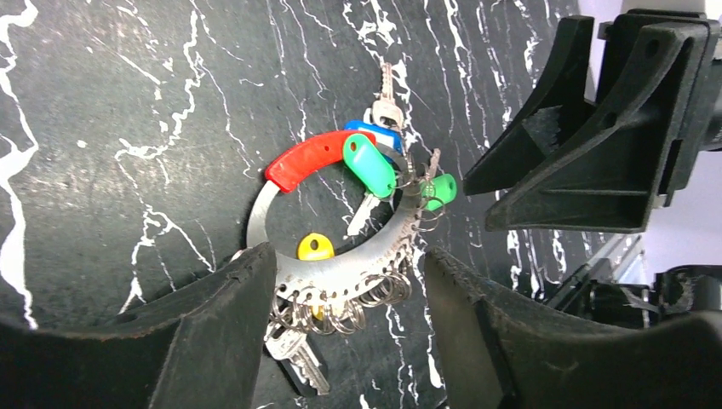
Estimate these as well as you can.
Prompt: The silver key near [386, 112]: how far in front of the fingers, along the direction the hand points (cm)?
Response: 13.3 centimeters

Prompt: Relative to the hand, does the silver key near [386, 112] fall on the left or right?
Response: Right

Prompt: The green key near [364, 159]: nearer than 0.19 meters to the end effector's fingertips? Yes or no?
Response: Yes

